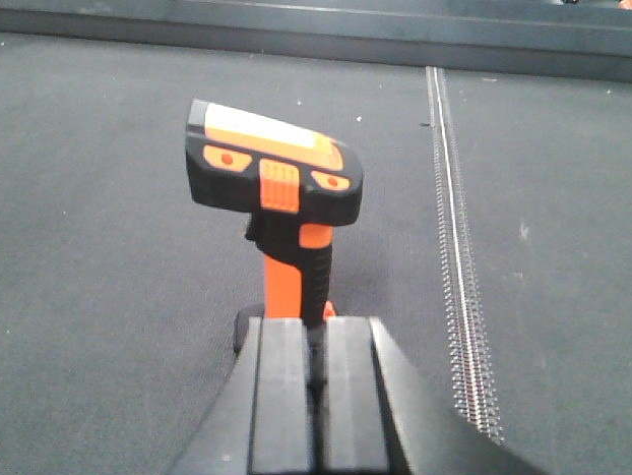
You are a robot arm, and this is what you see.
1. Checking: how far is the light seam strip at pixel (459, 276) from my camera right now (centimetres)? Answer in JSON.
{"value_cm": 44.1}
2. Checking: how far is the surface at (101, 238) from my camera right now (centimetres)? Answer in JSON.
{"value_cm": 46.5}
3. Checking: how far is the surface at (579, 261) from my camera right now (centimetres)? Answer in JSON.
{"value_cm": 46.1}
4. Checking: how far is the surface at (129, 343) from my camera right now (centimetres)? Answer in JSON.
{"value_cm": 37.3}
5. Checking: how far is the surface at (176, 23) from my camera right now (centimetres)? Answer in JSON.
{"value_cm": 83.6}
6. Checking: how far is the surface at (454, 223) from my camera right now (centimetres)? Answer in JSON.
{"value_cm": 50.0}
